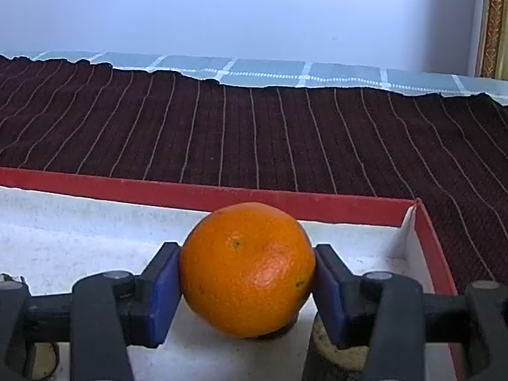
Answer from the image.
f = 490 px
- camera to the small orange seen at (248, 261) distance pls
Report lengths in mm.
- around 121 millimeters
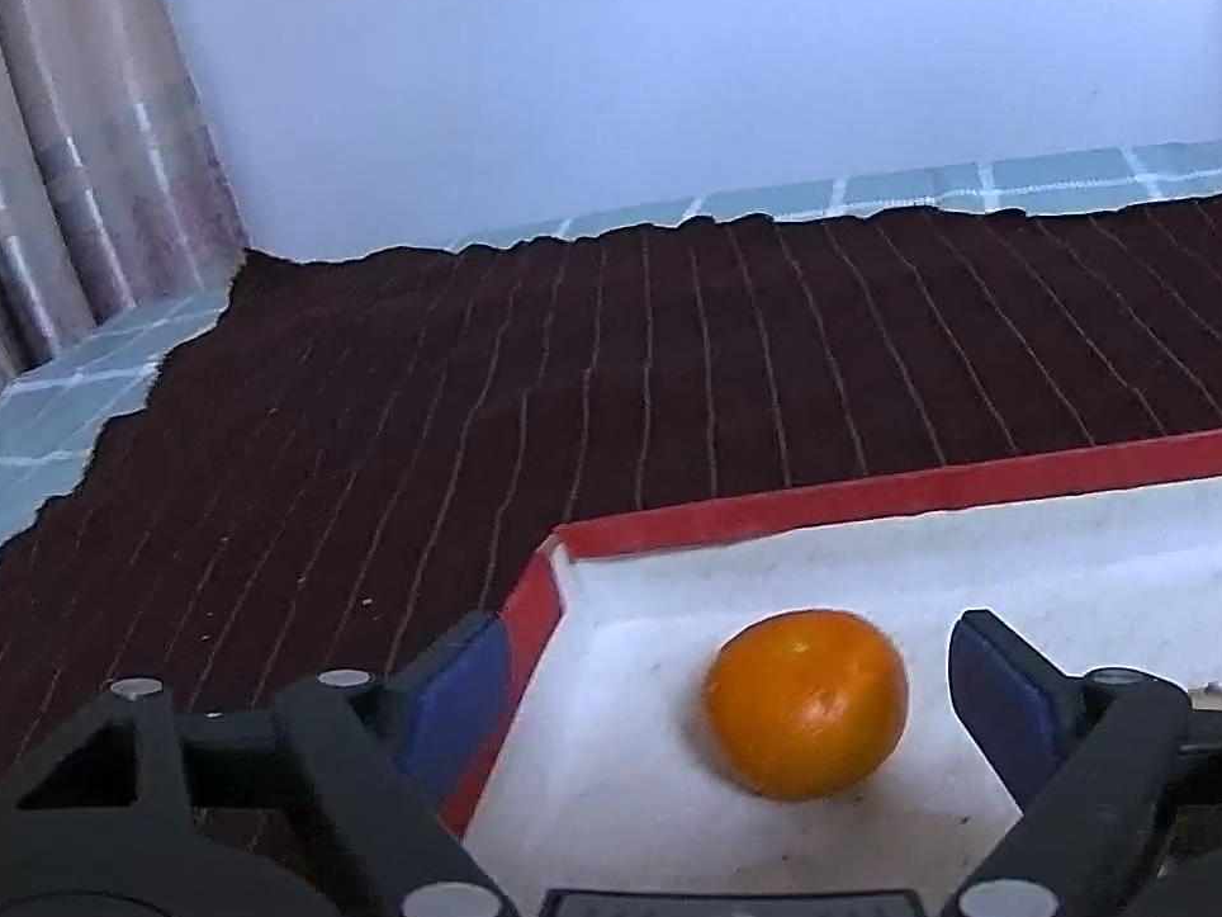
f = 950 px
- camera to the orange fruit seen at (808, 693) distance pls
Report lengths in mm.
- around 186 millimeters
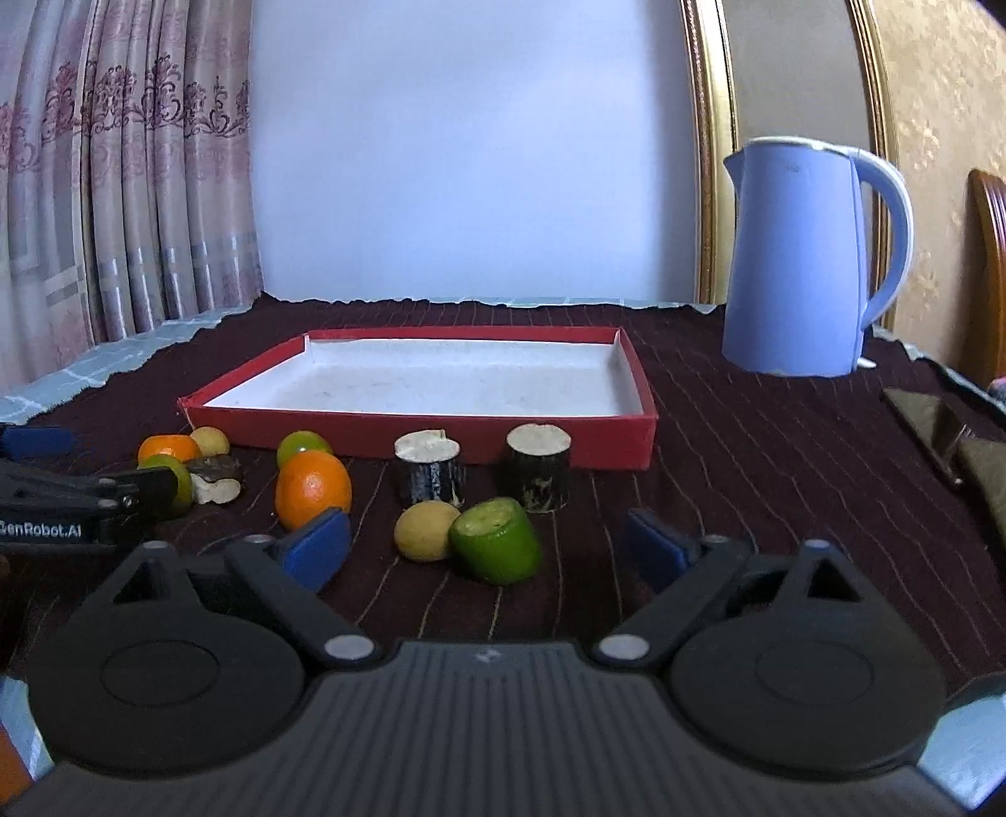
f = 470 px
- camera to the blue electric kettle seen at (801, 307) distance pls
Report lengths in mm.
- around 350 millimeters
